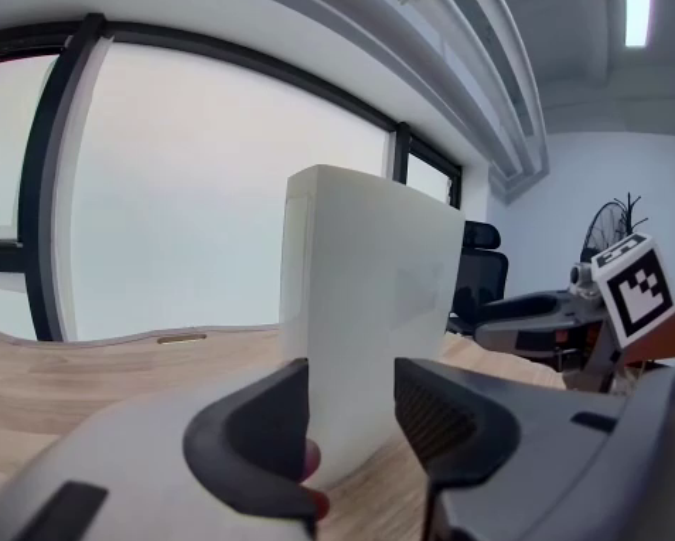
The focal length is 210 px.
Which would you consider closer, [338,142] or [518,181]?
[338,142]

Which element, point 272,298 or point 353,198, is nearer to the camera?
point 353,198

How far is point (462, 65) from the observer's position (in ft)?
2.478

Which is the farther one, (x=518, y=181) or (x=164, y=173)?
(x=518, y=181)

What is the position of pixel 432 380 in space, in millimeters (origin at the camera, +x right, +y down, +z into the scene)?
(36, 43, 74)

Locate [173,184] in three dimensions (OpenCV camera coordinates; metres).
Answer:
(-0.629, -0.313, 0.670)

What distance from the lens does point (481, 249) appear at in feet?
3.971

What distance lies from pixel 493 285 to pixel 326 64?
5.032 ft

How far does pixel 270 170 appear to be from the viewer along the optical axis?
2.889 feet

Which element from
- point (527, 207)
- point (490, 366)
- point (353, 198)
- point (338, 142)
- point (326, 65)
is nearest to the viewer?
point (353, 198)

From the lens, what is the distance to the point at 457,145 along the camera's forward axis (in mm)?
1300

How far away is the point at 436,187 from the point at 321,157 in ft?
3.533

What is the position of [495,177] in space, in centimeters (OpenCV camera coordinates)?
(167.3, -96.3, 180.1)

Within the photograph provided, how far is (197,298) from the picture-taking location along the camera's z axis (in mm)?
809

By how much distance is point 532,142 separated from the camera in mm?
1275

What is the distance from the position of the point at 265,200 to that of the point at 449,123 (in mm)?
1187

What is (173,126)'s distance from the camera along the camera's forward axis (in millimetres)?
609

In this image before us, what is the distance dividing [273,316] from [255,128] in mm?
876

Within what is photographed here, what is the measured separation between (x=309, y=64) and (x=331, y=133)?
367 millimetres

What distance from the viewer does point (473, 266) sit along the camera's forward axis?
1187 millimetres

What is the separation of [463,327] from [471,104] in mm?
1467

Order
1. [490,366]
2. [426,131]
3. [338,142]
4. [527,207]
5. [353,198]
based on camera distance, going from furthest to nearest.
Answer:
1. [527,207]
2. [426,131]
3. [338,142]
4. [490,366]
5. [353,198]

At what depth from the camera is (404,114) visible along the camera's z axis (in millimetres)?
1055
